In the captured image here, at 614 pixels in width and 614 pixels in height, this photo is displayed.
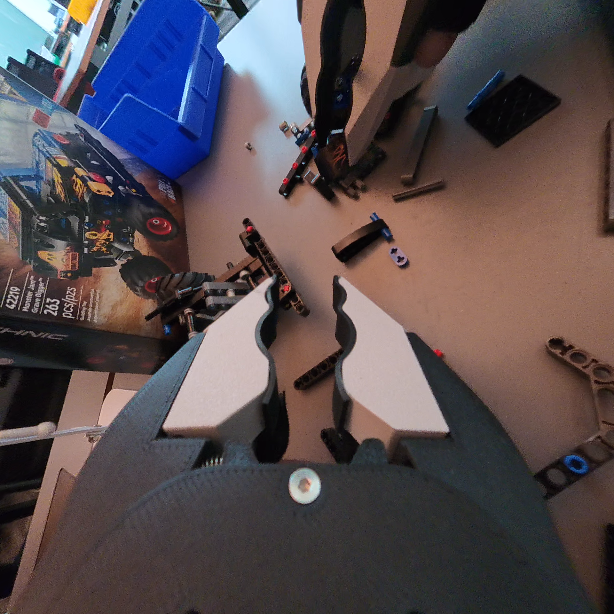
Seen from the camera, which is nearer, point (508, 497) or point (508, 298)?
point (508, 497)

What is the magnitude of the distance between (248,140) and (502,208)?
28.2 centimetres

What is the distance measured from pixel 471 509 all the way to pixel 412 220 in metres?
0.159

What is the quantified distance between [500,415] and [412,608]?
0.114m

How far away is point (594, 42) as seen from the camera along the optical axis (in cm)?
13.5

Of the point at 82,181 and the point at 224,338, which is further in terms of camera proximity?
the point at 82,181

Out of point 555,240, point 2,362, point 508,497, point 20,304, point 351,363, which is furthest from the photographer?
point 2,362

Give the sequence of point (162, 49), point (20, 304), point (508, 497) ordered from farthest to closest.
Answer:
point (162, 49) > point (20, 304) > point (508, 497)

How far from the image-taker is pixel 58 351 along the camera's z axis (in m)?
0.202

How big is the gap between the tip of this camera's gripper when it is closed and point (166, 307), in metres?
0.130

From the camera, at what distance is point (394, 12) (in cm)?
11.5

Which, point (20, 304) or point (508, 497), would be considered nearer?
point (508, 497)

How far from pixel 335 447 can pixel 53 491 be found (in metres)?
0.489

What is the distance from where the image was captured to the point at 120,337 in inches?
8.41

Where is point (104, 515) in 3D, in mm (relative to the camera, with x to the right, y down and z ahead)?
(-38, 39, 49)

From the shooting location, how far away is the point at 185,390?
72mm

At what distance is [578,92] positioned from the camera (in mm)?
134

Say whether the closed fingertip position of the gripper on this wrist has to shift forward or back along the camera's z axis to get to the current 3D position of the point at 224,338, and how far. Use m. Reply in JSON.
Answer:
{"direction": "back", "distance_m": 0.061}

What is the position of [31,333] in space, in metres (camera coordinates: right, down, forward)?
(-0.189, 0.018, 0.177)

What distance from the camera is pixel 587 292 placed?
0.114 metres

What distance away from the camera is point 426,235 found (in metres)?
0.161

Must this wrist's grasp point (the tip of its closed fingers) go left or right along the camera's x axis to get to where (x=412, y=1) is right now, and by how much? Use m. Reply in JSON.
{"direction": "right", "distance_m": 0.044}

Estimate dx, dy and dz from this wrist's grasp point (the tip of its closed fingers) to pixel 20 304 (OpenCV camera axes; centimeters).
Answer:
(-18.7, 1.4, 1.7)

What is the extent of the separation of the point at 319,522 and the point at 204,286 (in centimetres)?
17.4

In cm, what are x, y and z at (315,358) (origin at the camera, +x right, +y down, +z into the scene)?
(0.6, 3.7, 18.4)

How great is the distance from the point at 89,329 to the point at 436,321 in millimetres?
243

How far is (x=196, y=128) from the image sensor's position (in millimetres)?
319
